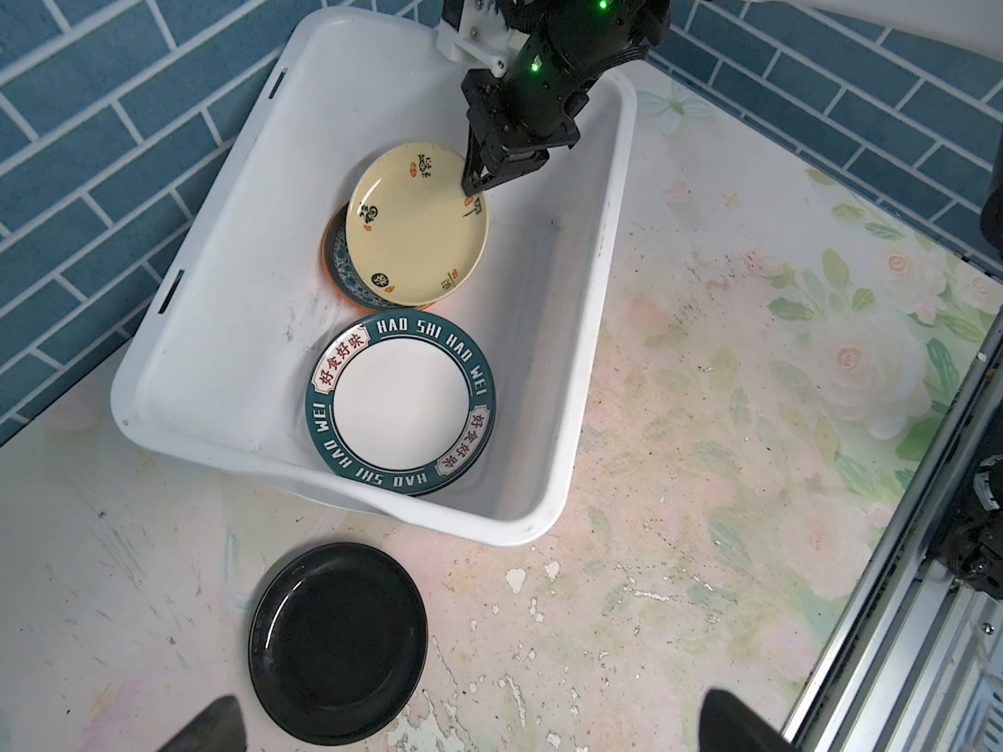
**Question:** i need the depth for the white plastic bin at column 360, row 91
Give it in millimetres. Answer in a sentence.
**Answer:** The distance from the camera to the white plastic bin at column 360, row 91 is 461 millimetres.

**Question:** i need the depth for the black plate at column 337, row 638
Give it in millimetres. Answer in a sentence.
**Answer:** The distance from the camera to the black plate at column 337, row 638 is 402 millimetres.

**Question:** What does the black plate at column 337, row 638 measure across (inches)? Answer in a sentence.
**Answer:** The black plate at column 337, row 638 is approximately 5.8 inches in width.

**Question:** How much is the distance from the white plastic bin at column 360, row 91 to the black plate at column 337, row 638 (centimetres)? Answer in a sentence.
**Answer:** The estimated distance from the black plate at column 337, row 638 to the white plastic bin at column 360, row 91 is 48.7 centimetres.

